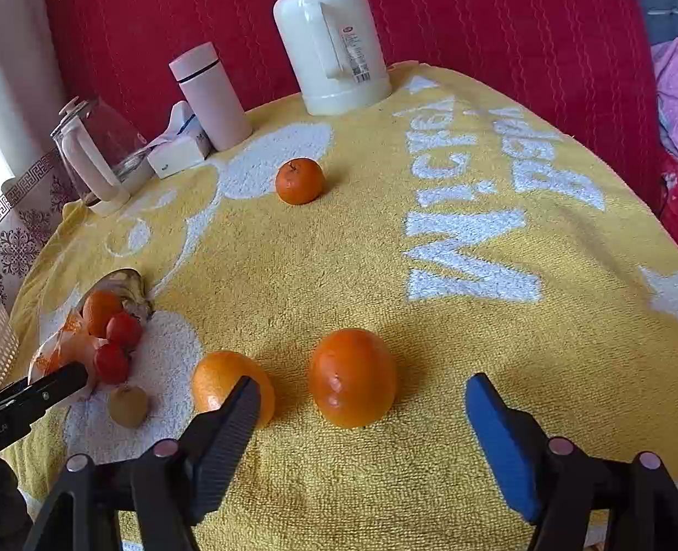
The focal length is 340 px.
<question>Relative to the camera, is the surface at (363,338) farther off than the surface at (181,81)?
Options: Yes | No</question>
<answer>No</answer>
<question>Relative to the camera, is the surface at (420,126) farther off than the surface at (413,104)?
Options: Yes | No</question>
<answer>No</answer>
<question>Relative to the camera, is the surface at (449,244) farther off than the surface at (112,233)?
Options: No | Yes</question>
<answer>No</answer>
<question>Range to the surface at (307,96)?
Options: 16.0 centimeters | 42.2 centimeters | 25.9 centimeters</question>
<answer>42.2 centimeters</answer>
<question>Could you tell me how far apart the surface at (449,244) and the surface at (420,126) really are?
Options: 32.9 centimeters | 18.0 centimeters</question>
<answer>18.0 centimeters</answer>
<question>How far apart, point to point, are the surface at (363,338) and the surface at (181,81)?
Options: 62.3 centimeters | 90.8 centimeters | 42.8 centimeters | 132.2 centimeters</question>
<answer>42.8 centimeters</answer>
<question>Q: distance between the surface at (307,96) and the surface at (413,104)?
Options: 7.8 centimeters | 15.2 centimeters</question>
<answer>15.2 centimeters</answer>
